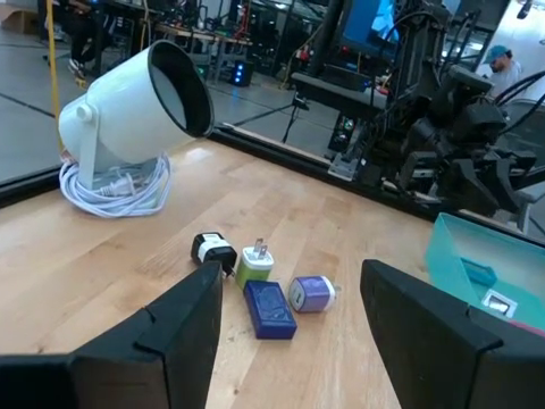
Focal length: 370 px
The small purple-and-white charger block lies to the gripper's right.
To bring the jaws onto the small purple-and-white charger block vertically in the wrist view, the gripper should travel 142 millimetres down.
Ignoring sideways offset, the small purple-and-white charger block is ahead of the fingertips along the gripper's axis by 208 millimetres.
